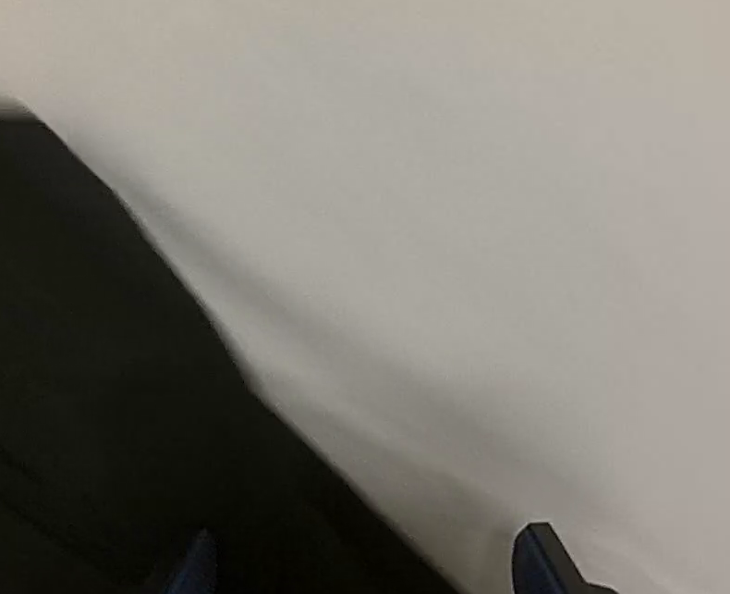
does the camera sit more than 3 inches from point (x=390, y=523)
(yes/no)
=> yes
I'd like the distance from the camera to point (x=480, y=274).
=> Relative to the camera, point (x=480, y=274) sits at a depth of 5.6 inches.
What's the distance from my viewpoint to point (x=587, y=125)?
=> Point (x=587, y=125) has a depth from the camera of 6.3 inches.
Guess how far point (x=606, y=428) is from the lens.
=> The photo places point (x=606, y=428) at a depth of 5.5 inches.
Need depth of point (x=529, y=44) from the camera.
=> Seen from the camera, point (x=529, y=44) lies at a depth of 6.4 inches.
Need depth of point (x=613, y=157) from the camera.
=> The range from the camera to point (x=613, y=157) is 6.2 inches.
